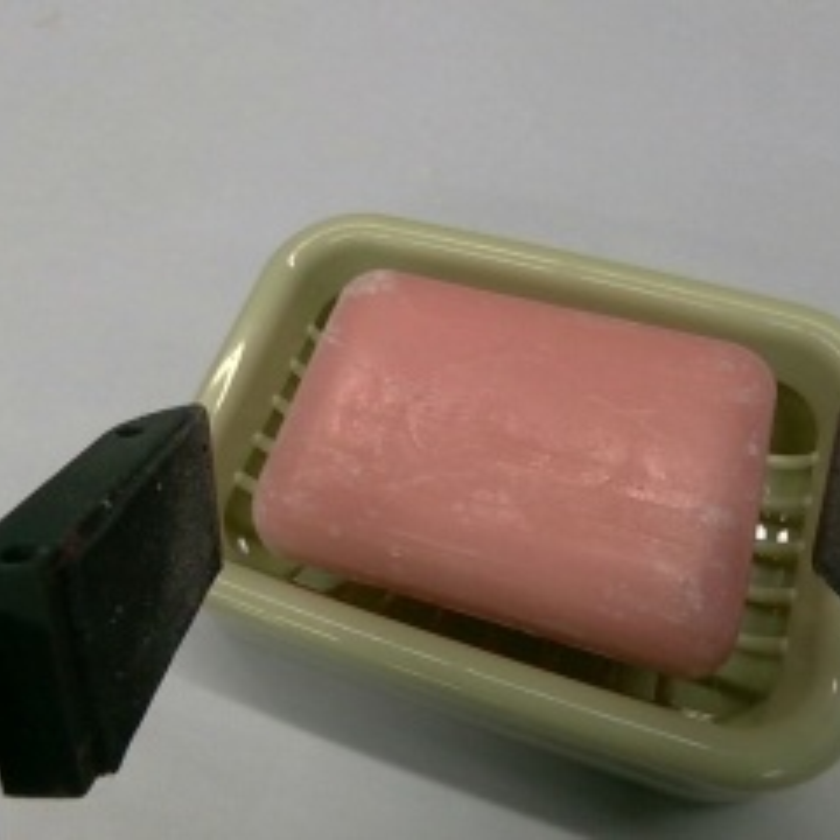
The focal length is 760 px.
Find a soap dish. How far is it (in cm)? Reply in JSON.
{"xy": [726, 736], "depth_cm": 10.9}
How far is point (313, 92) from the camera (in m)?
0.22
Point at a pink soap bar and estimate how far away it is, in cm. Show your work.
Pixel: (512, 470)
Opposite edges: (292, 406), (754, 522)
Apparent span = sqrt((754 - 292)**2 + (522 - 406)**2) = 476 px
Actual span ~ 7.4 cm
Depth = focal length * actual span / apparent span = 760 * 7.4 / 476 = 11.8 cm
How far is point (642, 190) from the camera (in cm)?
19.4
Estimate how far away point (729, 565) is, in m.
0.11
